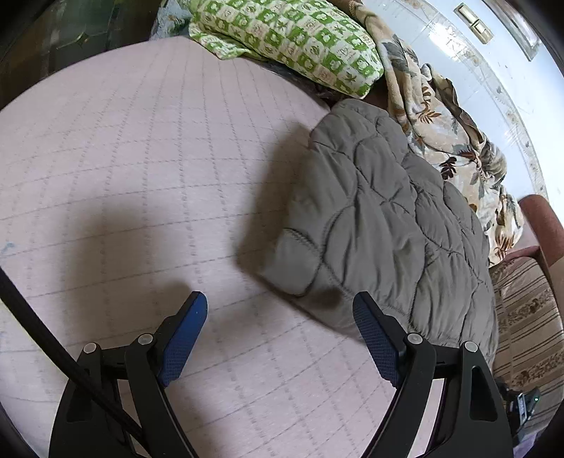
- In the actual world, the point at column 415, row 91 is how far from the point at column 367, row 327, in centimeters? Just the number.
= 54.9
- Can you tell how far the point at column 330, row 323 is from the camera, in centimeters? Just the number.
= 14.4
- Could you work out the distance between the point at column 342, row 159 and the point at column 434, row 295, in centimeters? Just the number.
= 14.2
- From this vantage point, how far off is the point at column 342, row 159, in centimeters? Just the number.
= 17.1
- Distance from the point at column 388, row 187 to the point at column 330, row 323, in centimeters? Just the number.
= 12.7
